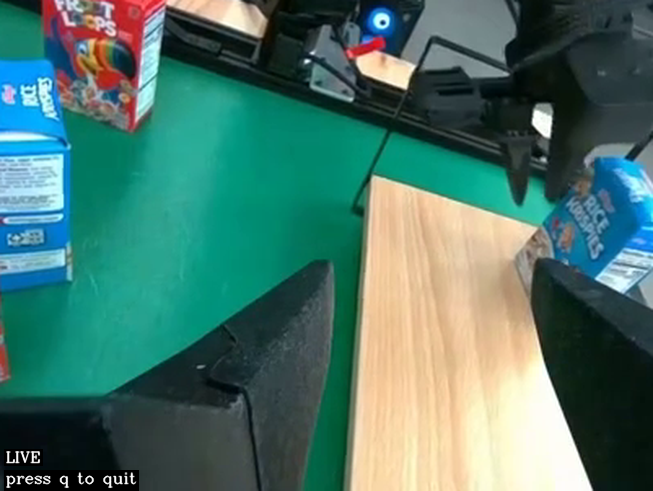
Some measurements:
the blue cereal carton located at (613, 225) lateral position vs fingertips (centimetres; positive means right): +13.6
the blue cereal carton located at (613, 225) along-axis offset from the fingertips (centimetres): 23.3
